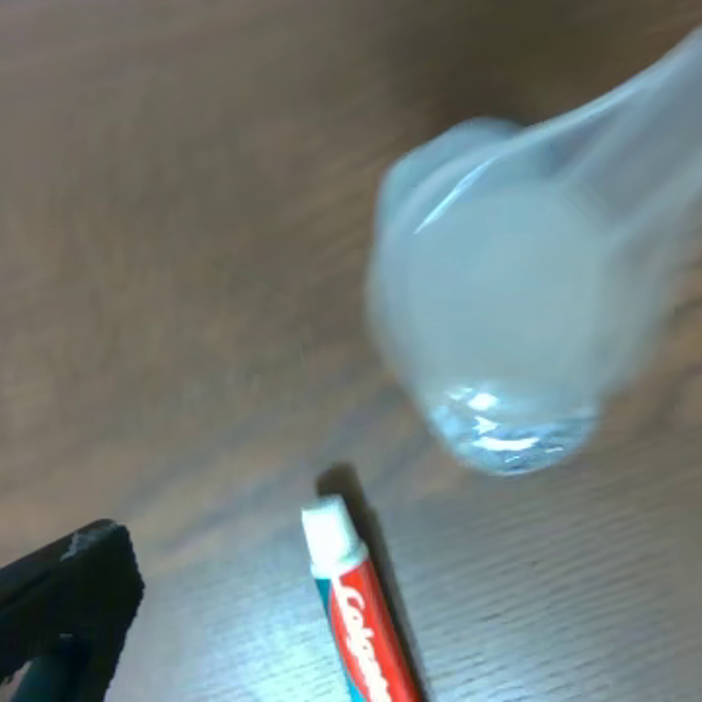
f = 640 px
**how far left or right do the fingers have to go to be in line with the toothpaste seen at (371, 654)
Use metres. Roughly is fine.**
Left: 0.02 m.

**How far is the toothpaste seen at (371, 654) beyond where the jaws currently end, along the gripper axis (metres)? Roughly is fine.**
0.09 m.

